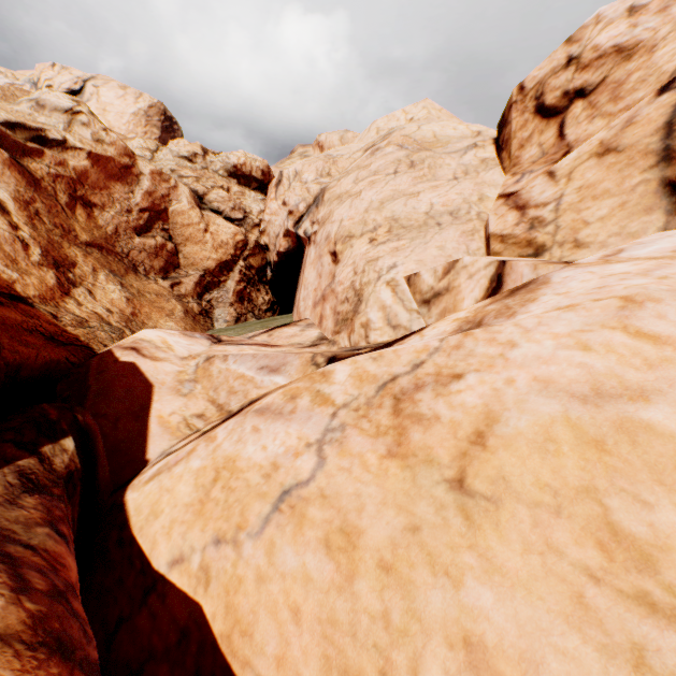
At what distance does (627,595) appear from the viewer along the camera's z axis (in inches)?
95.4

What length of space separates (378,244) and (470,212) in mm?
3049

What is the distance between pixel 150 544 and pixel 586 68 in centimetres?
1490

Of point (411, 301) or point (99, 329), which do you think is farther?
point (99, 329)

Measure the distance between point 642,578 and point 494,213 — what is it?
29.3 ft

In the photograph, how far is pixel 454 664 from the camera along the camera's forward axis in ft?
8.41

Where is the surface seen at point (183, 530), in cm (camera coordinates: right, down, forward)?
(-189, 235, 422)

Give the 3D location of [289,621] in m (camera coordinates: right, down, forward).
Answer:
(-0.45, 2.63, 3.20)

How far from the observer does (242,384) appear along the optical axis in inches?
330

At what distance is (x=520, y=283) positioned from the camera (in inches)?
248

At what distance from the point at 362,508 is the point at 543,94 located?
44.6 feet

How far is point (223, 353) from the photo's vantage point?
1030 centimetres

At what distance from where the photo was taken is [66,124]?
44.7ft

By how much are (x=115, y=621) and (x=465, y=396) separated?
15.7 feet

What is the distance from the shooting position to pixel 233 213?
65.4ft

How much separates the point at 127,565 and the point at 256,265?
17968 mm

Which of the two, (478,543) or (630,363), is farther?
(630,363)

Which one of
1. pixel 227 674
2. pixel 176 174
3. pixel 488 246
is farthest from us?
pixel 176 174

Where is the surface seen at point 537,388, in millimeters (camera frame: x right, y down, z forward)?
(2080, 525, 3567)

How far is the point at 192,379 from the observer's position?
9162 millimetres

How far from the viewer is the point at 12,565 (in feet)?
7.19

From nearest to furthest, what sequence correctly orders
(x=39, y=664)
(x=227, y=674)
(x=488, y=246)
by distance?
(x=39, y=664)
(x=227, y=674)
(x=488, y=246)
